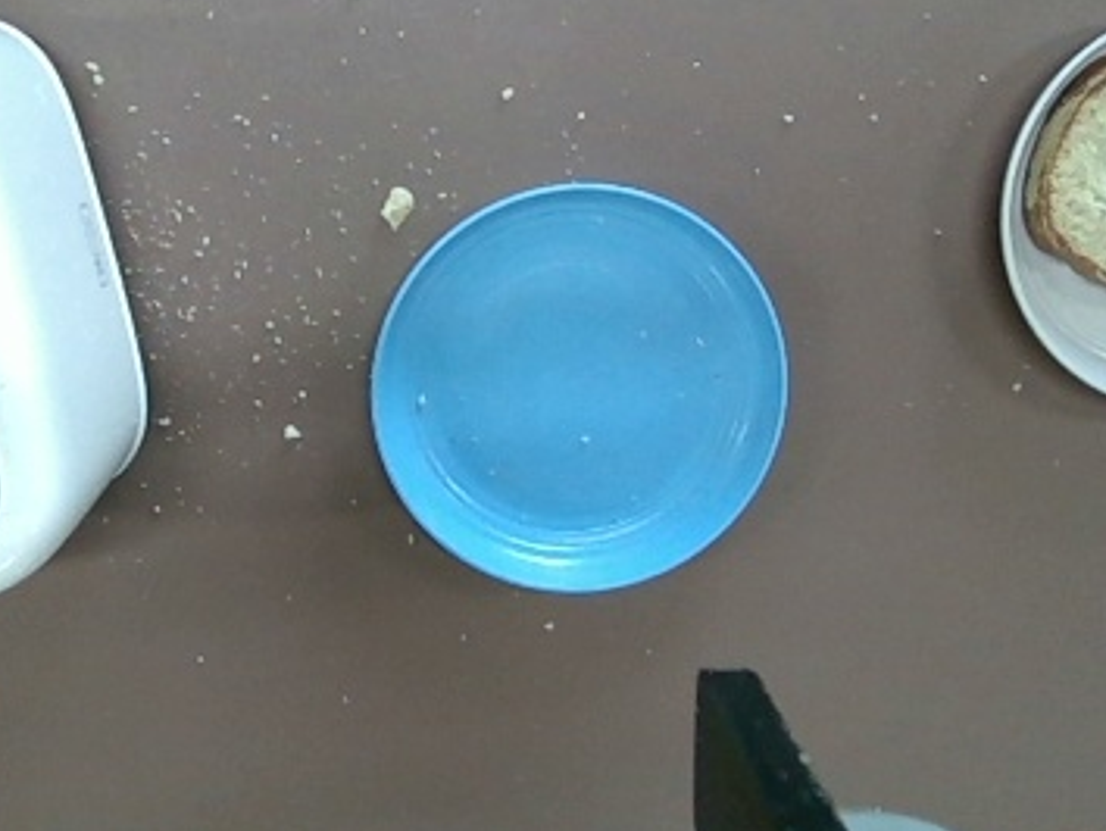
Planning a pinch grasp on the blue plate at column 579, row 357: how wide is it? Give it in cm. 19.7 cm
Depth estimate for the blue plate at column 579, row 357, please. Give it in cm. 58.7 cm
